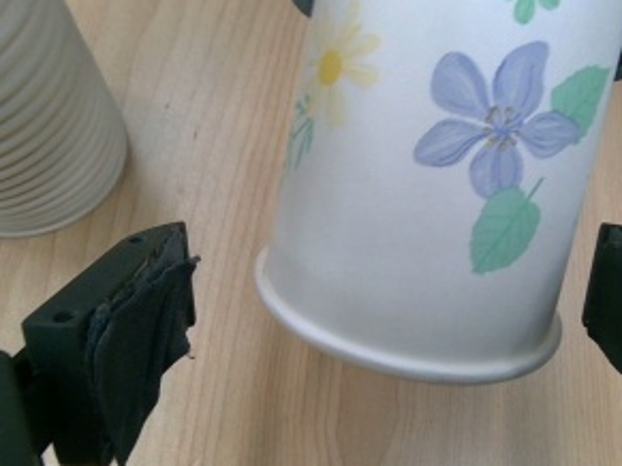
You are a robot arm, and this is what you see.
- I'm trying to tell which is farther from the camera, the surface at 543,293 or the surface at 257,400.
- the surface at 257,400
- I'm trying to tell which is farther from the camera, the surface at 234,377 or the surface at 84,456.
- the surface at 234,377
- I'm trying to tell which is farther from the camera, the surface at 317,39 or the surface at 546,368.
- the surface at 546,368
